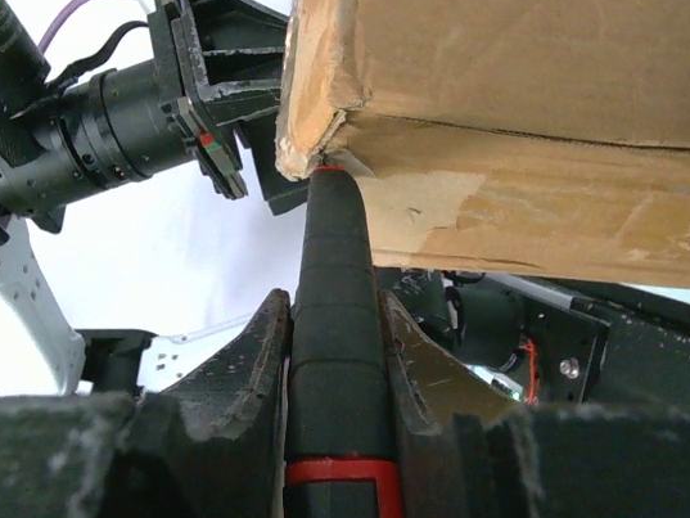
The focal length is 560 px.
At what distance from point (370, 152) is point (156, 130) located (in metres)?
0.141

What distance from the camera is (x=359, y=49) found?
0.166m

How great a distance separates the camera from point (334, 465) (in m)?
0.089

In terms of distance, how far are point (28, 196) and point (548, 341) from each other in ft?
1.183

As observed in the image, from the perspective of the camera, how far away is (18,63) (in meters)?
0.252

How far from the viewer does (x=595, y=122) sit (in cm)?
16.7

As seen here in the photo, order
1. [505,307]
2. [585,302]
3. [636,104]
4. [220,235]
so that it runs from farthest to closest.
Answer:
[220,235], [505,307], [585,302], [636,104]

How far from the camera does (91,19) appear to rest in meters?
0.624

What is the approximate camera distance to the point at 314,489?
87 millimetres

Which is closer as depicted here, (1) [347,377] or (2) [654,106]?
(1) [347,377]

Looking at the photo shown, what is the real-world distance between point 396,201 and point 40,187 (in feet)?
0.628

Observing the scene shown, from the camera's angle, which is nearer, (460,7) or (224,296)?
(460,7)

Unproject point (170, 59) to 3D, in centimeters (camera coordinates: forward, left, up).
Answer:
(24.7, 8.0, 9.1)

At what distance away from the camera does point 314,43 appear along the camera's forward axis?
0.599 ft

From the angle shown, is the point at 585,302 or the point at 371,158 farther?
the point at 585,302

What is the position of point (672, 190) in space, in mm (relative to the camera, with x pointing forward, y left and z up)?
(190, -113, 24)

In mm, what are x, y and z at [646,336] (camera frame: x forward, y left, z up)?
(346, -188, -48)

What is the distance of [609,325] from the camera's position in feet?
1.229

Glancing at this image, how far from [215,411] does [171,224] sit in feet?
2.107

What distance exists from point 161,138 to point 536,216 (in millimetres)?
184

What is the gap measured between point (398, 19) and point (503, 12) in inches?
1.29

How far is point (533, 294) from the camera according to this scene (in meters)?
0.452

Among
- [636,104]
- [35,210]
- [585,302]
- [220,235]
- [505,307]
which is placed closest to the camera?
[636,104]
